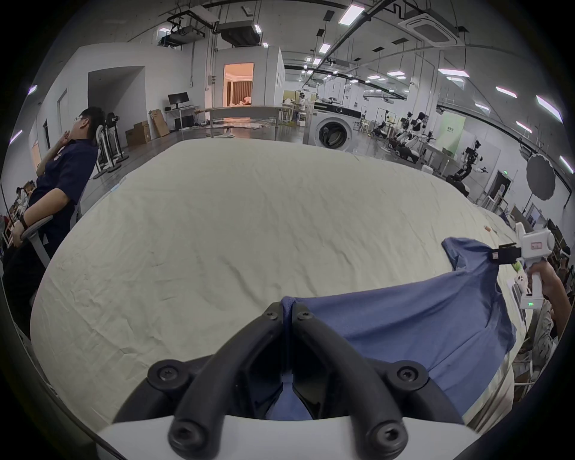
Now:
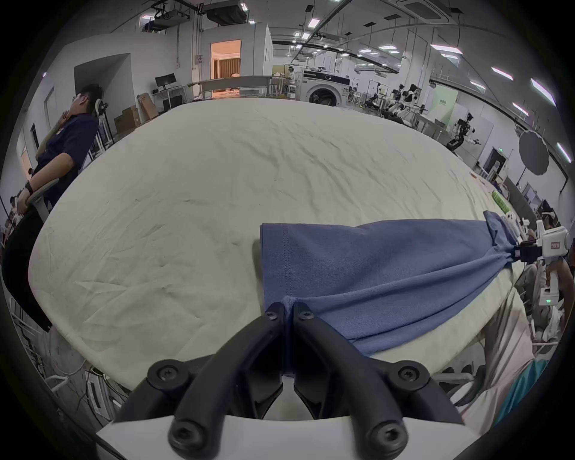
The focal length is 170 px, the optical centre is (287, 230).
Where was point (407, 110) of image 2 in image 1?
[415, 139]
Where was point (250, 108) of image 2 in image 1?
[250, 164]
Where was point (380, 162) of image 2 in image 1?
[398, 276]
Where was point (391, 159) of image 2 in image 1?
[411, 260]
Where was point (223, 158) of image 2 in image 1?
[204, 300]
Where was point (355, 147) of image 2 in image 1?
[371, 250]
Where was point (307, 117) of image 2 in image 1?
[316, 185]
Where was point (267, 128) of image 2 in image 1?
[264, 221]
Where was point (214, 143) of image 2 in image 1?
[196, 255]
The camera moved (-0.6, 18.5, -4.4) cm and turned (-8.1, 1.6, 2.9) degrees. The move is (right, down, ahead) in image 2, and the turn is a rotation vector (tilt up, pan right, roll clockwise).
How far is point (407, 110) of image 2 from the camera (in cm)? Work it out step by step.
Match in image 1: (415, 139)
Lens distortion: too large to triangulate
Depth ≈ 318.0 cm
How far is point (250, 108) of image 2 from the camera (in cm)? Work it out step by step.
Match in image 1: (250, 164)
Lens distortion: too large to triangulate
Depth ≈ 53.5 cm
